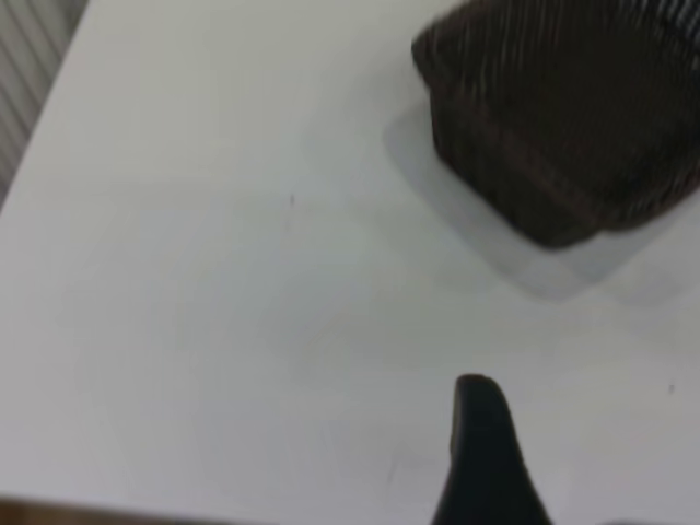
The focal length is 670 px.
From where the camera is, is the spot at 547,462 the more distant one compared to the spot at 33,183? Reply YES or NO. NO
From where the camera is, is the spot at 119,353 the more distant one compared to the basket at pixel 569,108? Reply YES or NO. NO
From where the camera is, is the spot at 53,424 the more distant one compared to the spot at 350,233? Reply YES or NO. NO
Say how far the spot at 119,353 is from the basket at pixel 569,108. Approximately 15.9 inches
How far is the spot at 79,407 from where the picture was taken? Approximately 17.1 inches
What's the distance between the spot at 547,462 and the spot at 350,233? Approximately 8.3 inches
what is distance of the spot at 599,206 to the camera Approximately 16.3 inches
